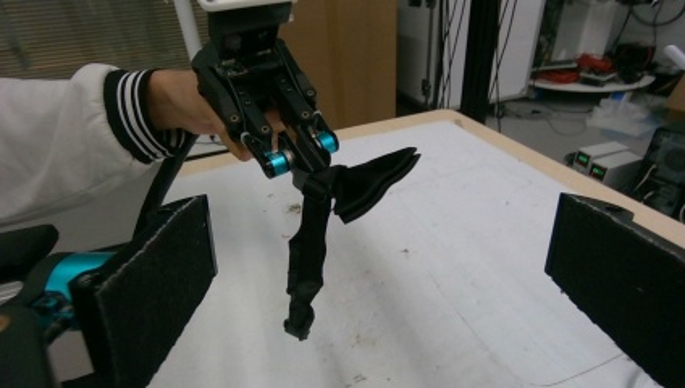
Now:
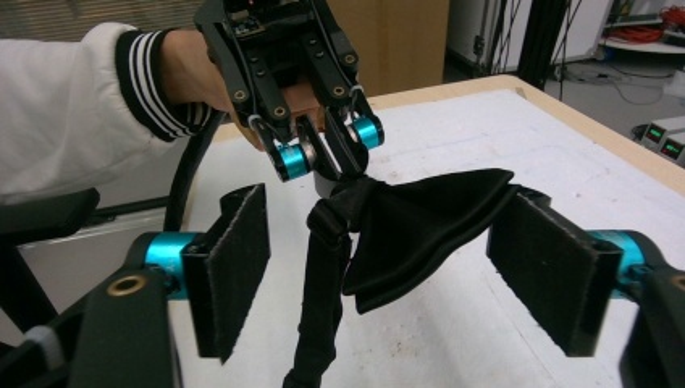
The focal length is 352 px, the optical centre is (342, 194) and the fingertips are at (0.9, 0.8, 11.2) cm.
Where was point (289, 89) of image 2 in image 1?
[265, 114]
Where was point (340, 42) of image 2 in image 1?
[303, 81]
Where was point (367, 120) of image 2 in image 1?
[326, 134]
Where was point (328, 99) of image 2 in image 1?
[297, 120]
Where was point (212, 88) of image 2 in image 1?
[196, 115]
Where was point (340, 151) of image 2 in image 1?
[310, 155]
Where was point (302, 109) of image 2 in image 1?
[279, 127]
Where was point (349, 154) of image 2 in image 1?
[317, 156]
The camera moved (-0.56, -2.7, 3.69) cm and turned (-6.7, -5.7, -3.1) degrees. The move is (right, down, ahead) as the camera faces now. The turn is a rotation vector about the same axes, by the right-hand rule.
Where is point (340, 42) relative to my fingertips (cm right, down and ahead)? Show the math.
In image 1: (303, 81)
Lens distortion: small
Without the rotation = (303, 81) rotated by (6.7, 5.7, 3.1) degrees = (345, 33)
Shift in y = 33 - 42 = -9 px, too small to triangulate
Depth by eye ≈ 18.3 cm
Right of the camera = (x - centre x) × depth / focal length = (340 - 342) × 18.3 / 352 = -0.1 cm
Down from the camera = (y - centre y) × depth / focal length = (42 - 194) × 18.3 / 352 = -7.9 cm
Offset = (right, down, depth) - fingertips = (-0.1, -7.9, 18.3) - (0.9, 0.8, 11.2) = (-1.0, -8.7, 7.1) cm
Would the fingertips close on that exact spot? no
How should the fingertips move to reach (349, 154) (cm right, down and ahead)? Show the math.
In image 1: (317, 156)
Lens distortion: small
Without the rotation = (317, 156) rotated by (6.7, 5.7, 3.1) degrees = (355, 113)
Shift in y = 113 - 154 = -41 px
Pixels from centre = 113 - 194 = -81 px
Depth = (focal length × move down - pixels from centre × move ahead) / shift = (352 × (-2.7) - (-81) × 3.69) / (-41) = (-950.4 - (-298.89)) / (-41) = -651.51 / (-41) = 15.9 cm
Right of the camera = (x - centre x) × depth / focal length = (349 - 342) × 15.9 / 352 = 0.3 cm
Down from the camera = (y - centre y) × depth / focal length = (154 - 194) × 15.9 / 352 = -1.8 cm
Offset = (right, down, depth) - fingertips = (0.3, -1.8, 15.9) - (0.9, 0.8, 11.2) = (-0.6, -2.6, 4.7) cm
Would the fingertips close on that exact spot? no
